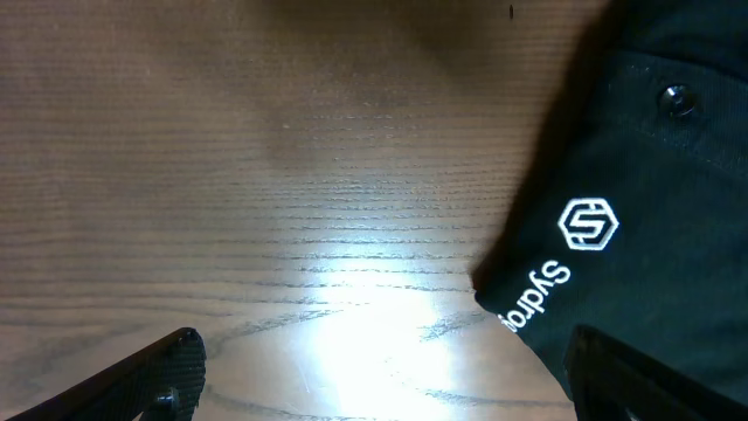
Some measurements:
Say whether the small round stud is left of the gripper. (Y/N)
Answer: N
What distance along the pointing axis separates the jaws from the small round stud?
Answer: 0.071 meters
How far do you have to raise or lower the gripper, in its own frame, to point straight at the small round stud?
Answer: 0.049 meters up
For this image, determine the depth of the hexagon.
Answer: 0.156 meters
